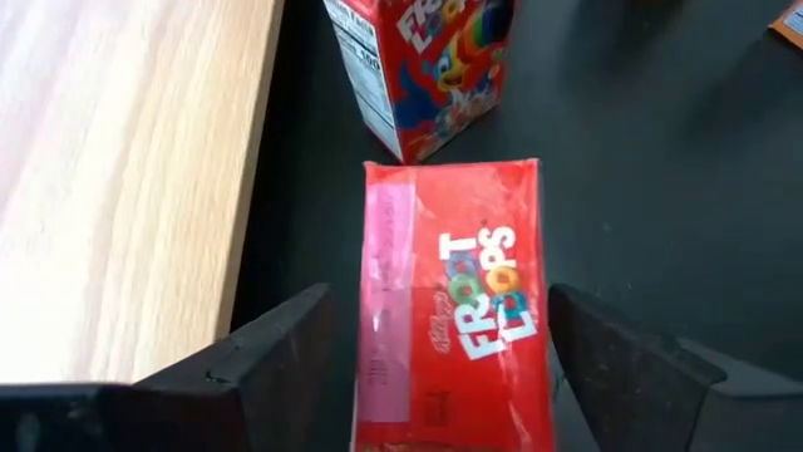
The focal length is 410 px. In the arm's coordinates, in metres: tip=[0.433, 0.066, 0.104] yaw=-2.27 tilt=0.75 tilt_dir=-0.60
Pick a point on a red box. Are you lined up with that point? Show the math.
Red box: at (453, 374)
Spot straight below the gripper: (442, 300)
Offset right in the picture ≈ 0.002 m
Offset up in the picture ≈ -0.021 m
Picture right, in the arm's axes = (cos(yaw), sin(yaw)) = (cos(-2.27), sin(-2.27)) = (-0.644, -0.765)
Picture up, in the arm's axes = (-sin(yaw), cos(yaw)) = (0.765, -0.644)
Move = offset right × picture right + offset up × picture up = 0.002 × (-0.644, -0.765) + (-0.021) × (0.765, -0.644) = (-0.017, 0.012) m
Target = tip + move = (0.433, 0.066) + (-0.017, 0.012) = (0.416, 0.078) m
Length of the move = √((-0.017)² + 0.012²) = 0.021 m
Lined up (within 0.02 m)? 0.021 ≥ 0.02, so no
